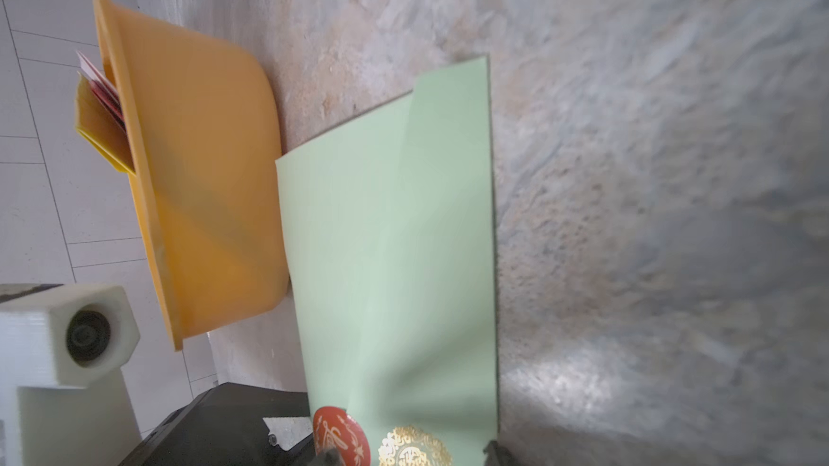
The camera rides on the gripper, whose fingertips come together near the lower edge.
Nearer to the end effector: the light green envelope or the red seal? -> the red seal
